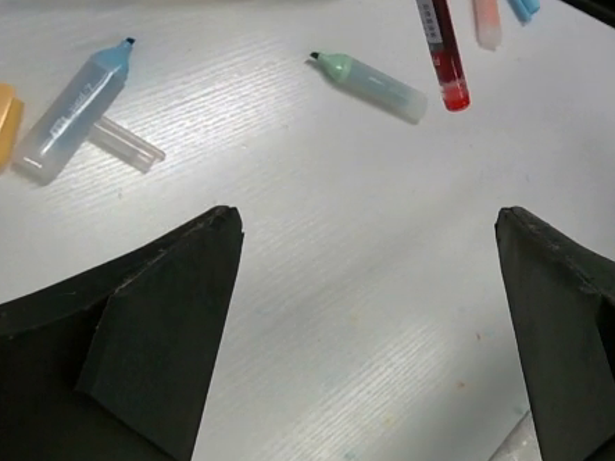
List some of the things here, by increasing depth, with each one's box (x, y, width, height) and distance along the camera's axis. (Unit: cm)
light blue marker: [14, 39, 121, 146], 30.2 cm
clear plastic cap: [89, 117, 78, 57], 32.7 cm
green marker: [311, 53, 117, 71], 42.0 cm

